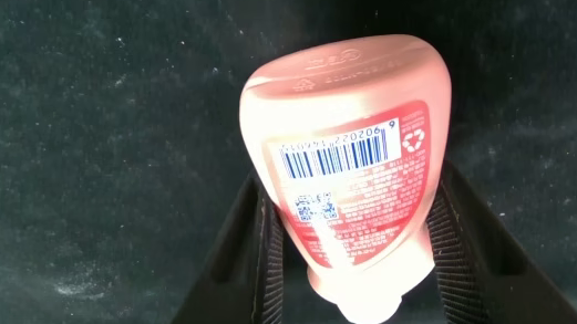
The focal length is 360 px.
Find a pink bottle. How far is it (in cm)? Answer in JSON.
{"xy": [346, 106], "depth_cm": 7.6}
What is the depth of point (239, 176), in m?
0.12
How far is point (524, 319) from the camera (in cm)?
6.6
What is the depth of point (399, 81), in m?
0.08
